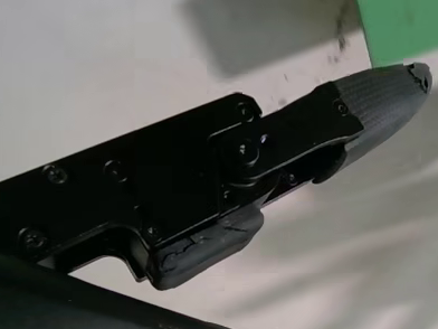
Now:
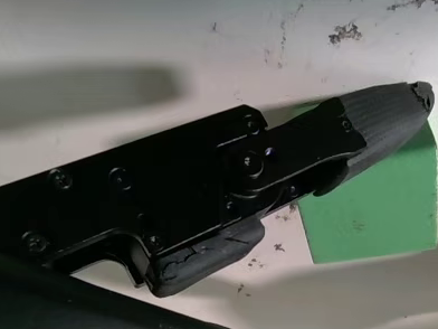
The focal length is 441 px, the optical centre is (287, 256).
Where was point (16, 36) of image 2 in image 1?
out of view
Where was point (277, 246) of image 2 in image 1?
hidden
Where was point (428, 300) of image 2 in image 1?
out of view
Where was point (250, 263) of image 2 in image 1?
hidden
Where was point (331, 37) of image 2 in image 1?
out of view
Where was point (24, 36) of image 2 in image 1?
out of view
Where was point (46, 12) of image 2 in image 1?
out of view
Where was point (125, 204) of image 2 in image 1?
on the gripper
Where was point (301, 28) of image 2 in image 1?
out of view
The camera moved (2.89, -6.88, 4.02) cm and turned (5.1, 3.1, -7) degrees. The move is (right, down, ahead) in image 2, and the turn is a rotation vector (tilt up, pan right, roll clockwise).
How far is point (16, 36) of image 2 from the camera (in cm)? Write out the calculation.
In image 1: out of view, so can't triangulate
Depth ≈ 15.7 cm
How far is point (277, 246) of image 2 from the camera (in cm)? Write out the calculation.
In image 1: hidden, so can't triangulate
Depth ≈ 23.5 cm
